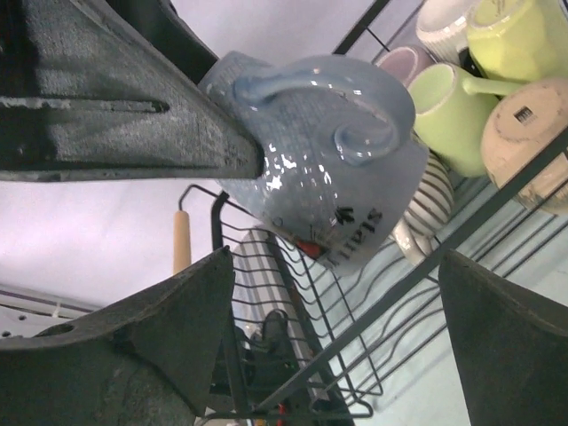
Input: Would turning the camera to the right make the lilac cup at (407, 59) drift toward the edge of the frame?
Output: no
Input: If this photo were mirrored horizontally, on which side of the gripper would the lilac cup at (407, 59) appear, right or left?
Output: left
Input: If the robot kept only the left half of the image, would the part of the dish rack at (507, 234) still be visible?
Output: no
